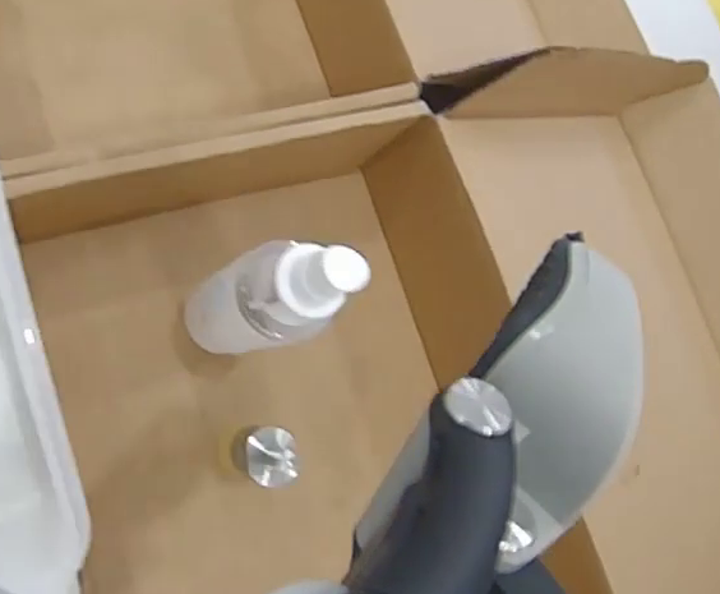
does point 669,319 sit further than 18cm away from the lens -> Yes
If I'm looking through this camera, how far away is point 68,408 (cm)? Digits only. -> 27.4
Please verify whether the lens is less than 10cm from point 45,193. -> No
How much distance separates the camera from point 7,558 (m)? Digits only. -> 0.252
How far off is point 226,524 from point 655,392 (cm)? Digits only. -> 24.1
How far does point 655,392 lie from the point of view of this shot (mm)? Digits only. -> 384
